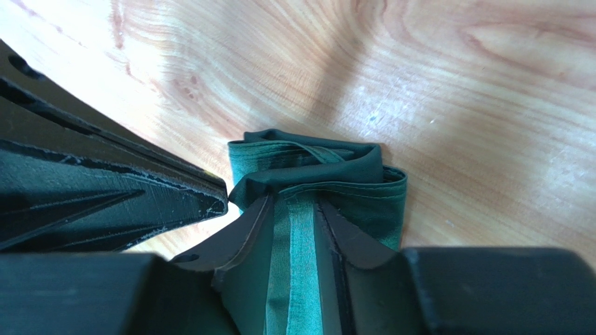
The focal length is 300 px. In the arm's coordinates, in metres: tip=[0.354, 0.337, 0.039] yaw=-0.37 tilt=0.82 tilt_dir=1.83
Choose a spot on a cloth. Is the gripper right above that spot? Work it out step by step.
Cloth: at (305, 168)
Where the gripper would land: (292, 201)
Error right in the picture ≈ 0.008 m
Error up in the picture ≈ 0.018 m
Picture right, in the arm's axes = (cos(yaw), sin(yaw)) = (cos(-0.37), sin(-0.37)) = (0.932, -0.362)
Picture up, in the arm's axes = (-sin(yaw), cos(yaw)) = (0.362, 0.932)
Move = error right · picture right + error up · picture up = 0.008 · (0.932, -0.362) + 0.018 · (0.362, 0.932) = (0.014, 0.014) m
Target = tip + move = (0.354, 0.337) + (0.014, 0.014) = (0.368, 0.351) m
Distance to move = √(0.014² + 0.014²) = 0.01980 m
Lined up (within 0.02 m)? 0.01980 < 0.02, so yes
